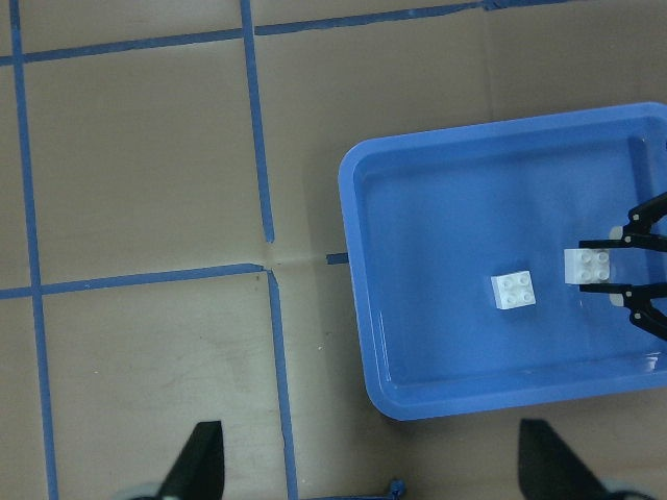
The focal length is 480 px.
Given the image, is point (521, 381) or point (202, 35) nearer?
point (521, 381)

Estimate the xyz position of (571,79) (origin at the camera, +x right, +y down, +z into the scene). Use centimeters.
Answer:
(23.7, -17.3, 48.9)

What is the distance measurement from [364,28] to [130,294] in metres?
0.364

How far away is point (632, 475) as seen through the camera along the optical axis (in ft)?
1.556

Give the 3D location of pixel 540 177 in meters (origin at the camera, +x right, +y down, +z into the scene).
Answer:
(0.203, -0.072, 0.484)

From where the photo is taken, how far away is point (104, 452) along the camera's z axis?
0.489 m

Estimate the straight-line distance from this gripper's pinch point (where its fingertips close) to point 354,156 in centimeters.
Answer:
33.3

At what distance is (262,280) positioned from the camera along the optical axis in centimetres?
49.1

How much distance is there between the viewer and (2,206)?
500 millimetres

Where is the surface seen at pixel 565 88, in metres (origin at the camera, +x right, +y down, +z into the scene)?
(0.231, -0.164, 0.489)

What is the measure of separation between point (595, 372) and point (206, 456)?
44.5 centimetres

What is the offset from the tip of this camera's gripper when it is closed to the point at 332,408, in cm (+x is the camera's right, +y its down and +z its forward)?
(-1.7, 10.2, 32.4)

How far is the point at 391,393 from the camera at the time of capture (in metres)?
0.463

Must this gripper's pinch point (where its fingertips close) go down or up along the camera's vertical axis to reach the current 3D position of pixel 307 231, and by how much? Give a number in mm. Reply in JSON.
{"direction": "up", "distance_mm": 76}

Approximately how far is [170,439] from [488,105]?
0.468 meters

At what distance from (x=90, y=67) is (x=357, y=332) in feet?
1.286

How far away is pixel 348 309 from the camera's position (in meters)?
0.488

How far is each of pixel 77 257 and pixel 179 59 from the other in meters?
0.231

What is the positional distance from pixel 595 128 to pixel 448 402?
29.9 cm

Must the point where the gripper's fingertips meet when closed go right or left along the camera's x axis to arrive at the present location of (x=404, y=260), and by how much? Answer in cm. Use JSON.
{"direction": "right", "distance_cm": 5.5}

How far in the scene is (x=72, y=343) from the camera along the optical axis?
0.493 metres

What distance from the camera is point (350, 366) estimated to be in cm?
48.6

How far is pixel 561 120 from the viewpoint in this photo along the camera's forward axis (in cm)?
45.5
